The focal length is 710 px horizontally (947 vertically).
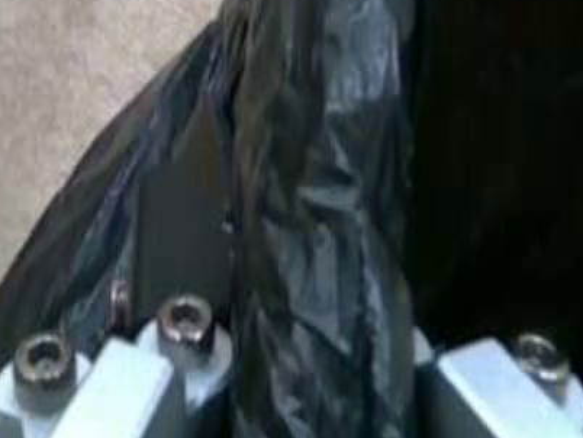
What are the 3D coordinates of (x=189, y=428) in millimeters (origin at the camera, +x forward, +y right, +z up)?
(92, -13, -20)

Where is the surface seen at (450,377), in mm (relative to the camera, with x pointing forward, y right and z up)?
(89, 18, -14)

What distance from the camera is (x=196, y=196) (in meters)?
0.113

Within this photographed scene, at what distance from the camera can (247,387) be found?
8.9cm

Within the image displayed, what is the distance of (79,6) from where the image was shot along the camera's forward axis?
1.830 feet

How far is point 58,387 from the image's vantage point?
0.296 ft

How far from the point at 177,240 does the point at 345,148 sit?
0.031m

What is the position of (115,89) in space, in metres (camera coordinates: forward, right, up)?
(0.529, -0.136, 0.075)

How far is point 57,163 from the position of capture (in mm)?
477

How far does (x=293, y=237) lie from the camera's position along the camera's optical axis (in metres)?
0.089

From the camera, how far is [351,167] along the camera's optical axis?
9.0 cm

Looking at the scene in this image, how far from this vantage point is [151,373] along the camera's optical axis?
3.36 inches

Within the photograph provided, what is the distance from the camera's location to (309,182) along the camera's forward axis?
91 mm
